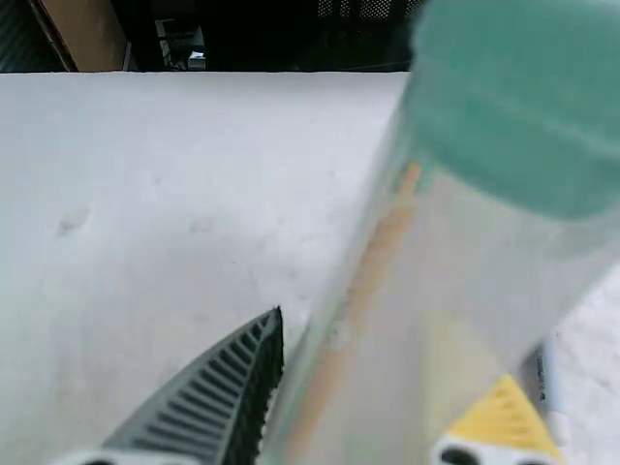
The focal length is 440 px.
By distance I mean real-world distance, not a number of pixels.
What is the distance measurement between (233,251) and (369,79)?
0.906ft

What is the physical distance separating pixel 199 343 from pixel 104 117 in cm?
25.8

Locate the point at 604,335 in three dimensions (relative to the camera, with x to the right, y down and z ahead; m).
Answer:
(0.188, 0.066, 0.280)

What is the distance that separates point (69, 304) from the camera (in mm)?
281

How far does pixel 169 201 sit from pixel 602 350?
0.318 meters

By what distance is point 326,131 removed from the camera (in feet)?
1.369

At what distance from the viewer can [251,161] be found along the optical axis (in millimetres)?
382

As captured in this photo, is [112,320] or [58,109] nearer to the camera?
[112,320]

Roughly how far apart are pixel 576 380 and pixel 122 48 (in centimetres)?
141.4

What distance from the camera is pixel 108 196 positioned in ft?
1.135

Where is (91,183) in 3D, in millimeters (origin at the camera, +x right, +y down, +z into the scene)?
(-176, -40, 354)

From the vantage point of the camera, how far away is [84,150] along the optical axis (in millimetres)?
380

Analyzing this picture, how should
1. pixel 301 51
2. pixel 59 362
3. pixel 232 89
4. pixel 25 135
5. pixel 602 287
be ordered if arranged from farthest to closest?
pixel 301 51, pixel 232 89, pixel 25 135, pixel 602 287, pixel 59 362

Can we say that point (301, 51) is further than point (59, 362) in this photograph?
Yes

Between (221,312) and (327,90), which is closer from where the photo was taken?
(221,312)

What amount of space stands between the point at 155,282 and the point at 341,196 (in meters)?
0.158

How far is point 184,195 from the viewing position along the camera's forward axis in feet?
1.152

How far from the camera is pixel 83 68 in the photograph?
101.4 centimetres

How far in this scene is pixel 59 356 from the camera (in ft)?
0.847

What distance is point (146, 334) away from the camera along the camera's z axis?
270mm

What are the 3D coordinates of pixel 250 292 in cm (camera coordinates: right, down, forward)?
(-4.0, 4.0, 29.4)

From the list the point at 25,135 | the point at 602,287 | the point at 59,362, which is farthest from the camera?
the point at 25,135

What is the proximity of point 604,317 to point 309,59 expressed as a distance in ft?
1.630
